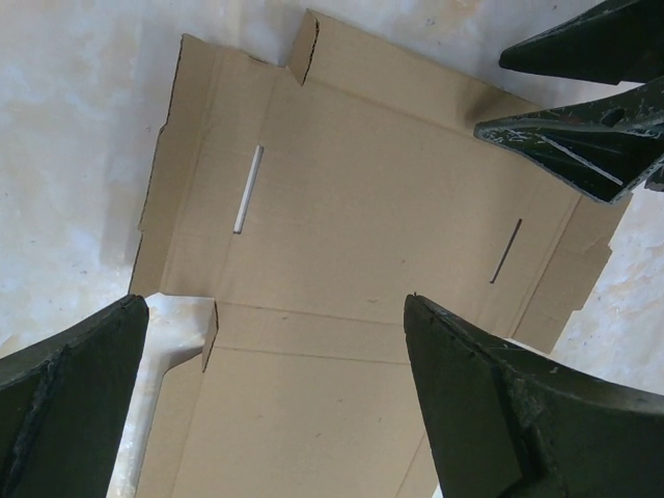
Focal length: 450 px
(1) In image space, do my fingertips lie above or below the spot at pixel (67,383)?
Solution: above
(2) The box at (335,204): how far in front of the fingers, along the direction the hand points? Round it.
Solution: 11 centimetres
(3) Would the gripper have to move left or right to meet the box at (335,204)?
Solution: right
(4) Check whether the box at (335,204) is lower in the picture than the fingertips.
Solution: no
